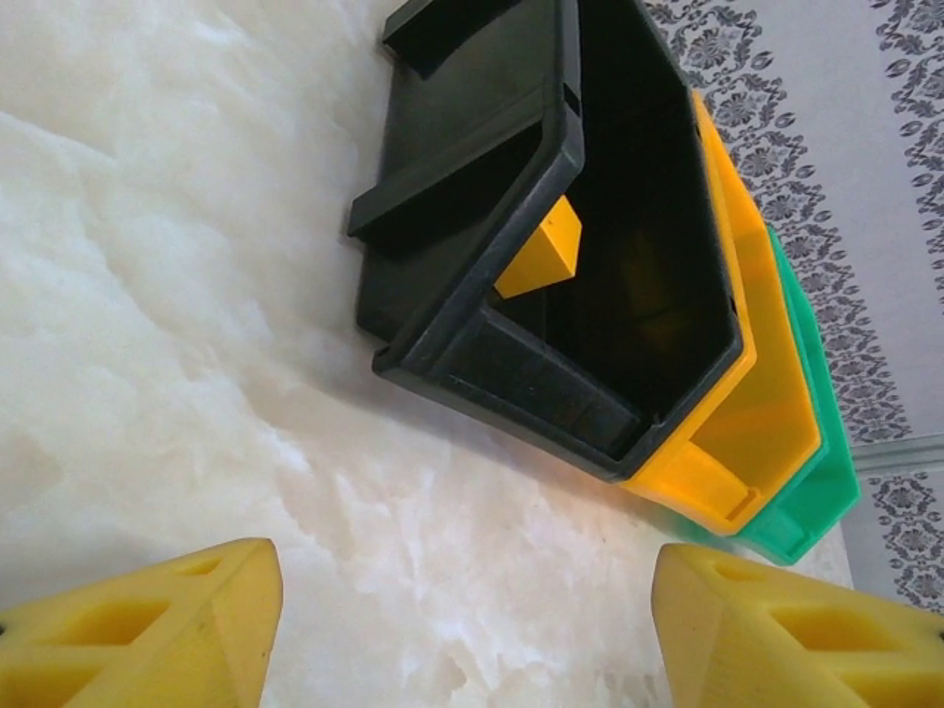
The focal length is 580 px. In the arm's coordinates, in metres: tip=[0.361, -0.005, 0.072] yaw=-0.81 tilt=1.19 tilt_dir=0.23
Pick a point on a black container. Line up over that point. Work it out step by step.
Black container: pixel (528, 102)
Where the gripper would land: (253, 590)
Offset right in the picture ≈ 0.005 m
Offset up in the picture ≈ 0.103 m
Picture right, in the arm's axes = (cos(yaw), sin(yaw)) = (cos(-0.81), sin(-0.81)) = (0.689, -0.724)
Picture up, in the arm's axes = (-sin(yaw), cos(yaw)) = (0.724, 0.689)
Move = offset right × picture right + offset up × picture up = 0.005 × (0.689, -0.724) + 0.103 × (0.724, 0.689) = (0.078, 0.067) m
Target = tip + move = (0.361, -0.005) + (0.078, 0.067) = (0.439, 0.062) m
Distance to move = √(0.078² + 0.067²) = 0.103 m
Already lined up (within 0.02 m)? 0.103 ≥ 0.02, so no
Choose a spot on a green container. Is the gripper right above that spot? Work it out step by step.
Green container: pixel (817, 497)
Where the gripper would land: (253, 590)
Offset right in the picture ≈ 0.360 m
Offset up in the picture ≈ 0.080 m
Picture right, in the arm's axes = (cos(yaw), sin(yaw)) = (cos(-0.81), sin(-0.81)) = (0.689, -0.724)
Picture up, in the arm's axes = (-sin(yaw), cos(yaw)) = (0.724, 0.689)
Move = offset right × picture right + offset up × picture up = 0.360 × (0.689, -0.724) + 0.080 × (0.724, 0.689) = (0.306, -0.206) m
Target = tip + move = (0.361, -0.005) + (0.306, -0.206) = (0.667, -0.211) m
Distance to move = √(0.306² + (-0.206)²) = 0.369 m
Lined up (within 0.02 m)? 0.369 ≥ 0.02, so no
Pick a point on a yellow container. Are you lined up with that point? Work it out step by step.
Yellow container: pixel (748, 435)
Where the gripper would land: (253, 590)
Offset right in the picture ≈ 0.238 m
Offset up in the picture ≈ 0.090 m
Picture right, in the arm's axes = (cos(yaw), sin(yaw)) = (cos(-0.81), sin(-0.81)) = (0.689, -0.724)
Picture up, in the arm's axes = (-sin(yaw), cos(yaw)) = (0.724, 0.689)
Move = offset right × picture right + offset up × picture up = 0.238 × (0.689, -0.724) + 0.090 × (0.724, 0.689) = (0.229, -0.110) m
Target = tip + move = (0.361, -0.005) + (0.229, -0.110) = (0.590, -0.115) m
Distance to move = √(0.229² + (-0.110)²) = 0.254 m
Lined up (within 0.02 m)? 0.254 ≥ 0.02, so no
